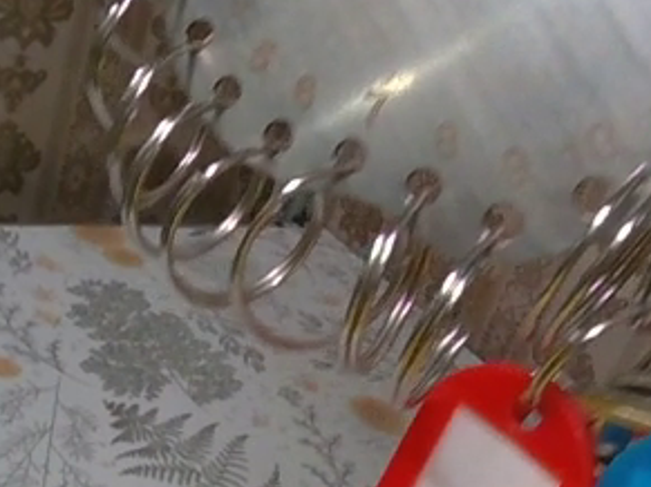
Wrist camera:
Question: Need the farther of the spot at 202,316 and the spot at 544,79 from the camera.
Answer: spot at 202,316

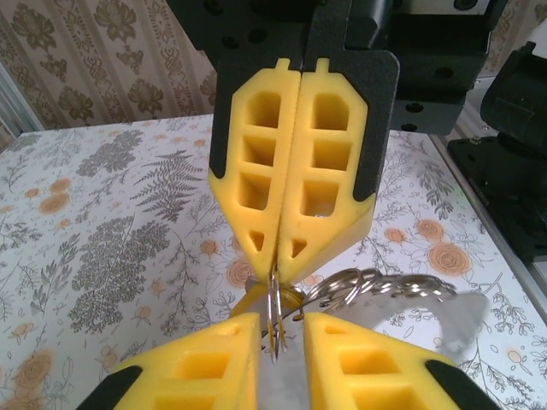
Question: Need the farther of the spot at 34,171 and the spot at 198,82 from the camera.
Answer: spot at 198,82

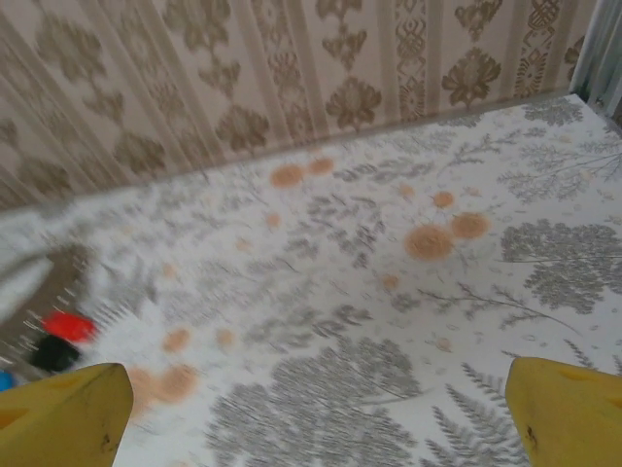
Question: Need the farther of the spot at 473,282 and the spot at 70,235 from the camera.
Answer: spot at 70,235

